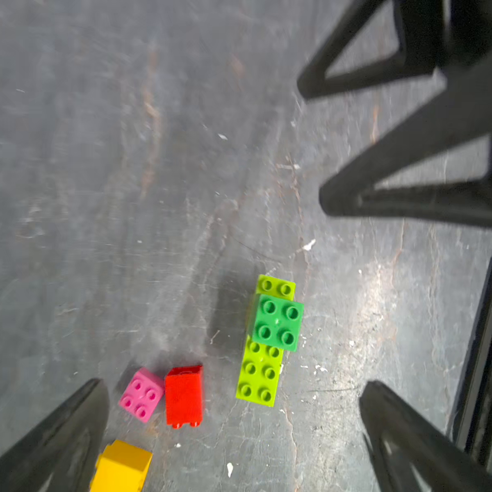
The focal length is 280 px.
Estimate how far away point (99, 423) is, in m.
0.089
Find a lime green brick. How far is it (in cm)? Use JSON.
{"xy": [261, 364], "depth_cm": 22.5}
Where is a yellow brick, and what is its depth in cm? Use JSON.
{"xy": [122, 465], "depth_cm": 23.8}
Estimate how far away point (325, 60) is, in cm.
16.4
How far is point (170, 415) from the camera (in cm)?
24.3
